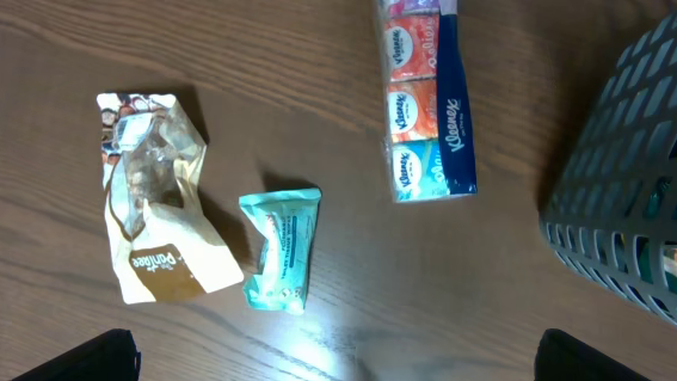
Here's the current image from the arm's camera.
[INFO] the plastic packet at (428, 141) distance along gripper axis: 263 mm
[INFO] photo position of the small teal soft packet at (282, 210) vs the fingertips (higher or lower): higher
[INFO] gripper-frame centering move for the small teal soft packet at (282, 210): 35 mm left / 86 mm down
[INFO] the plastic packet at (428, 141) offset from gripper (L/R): 95 mm right
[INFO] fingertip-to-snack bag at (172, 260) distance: 321 mm
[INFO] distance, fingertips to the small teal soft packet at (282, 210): 278 mm
